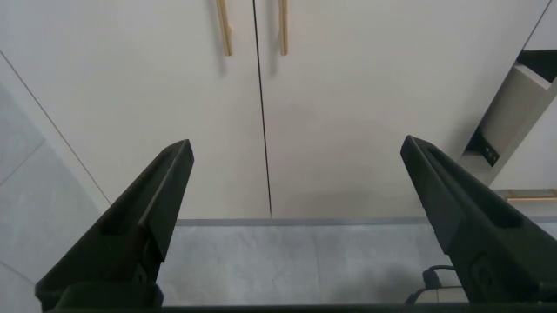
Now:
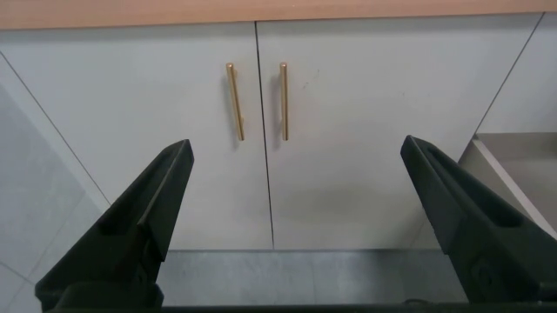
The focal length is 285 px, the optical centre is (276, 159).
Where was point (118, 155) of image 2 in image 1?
[81, 86]
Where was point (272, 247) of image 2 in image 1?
[270, 216]
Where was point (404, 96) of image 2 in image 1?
out of view
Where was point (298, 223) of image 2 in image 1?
[300, 183]
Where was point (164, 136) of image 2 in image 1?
[135, 56]
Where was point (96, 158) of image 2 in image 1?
[54, 91]
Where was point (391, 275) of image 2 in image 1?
[405, 249]
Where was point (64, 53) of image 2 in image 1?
out of view
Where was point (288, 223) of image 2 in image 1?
[288, 183]
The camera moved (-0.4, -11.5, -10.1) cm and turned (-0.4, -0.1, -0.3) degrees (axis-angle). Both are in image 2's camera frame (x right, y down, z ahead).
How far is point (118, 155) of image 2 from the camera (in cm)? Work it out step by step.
Match in image 1: (81, 86)
Lens distortion: small
Corrected for the turn = (81, 86) rotated by (0.4, 0.1, 0.3) degrees = (82, 83)
Shift in y = 83 − 155 = -72 px
Pixels from centre = 83 − 159 = -76 px
Depth = (focal length × move down − pixels from centre × move ahead) / shift = (285 × (-11.5) − (-76) × (-10.1)) / (-72) = (-3277.5 − 767.6) / (-72) = -4045.1 / (-72) = 56.2 cm
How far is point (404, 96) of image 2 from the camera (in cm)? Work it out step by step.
Match in image 1: out of view, so can't triangulate
Depth ≈ 46.9 cm
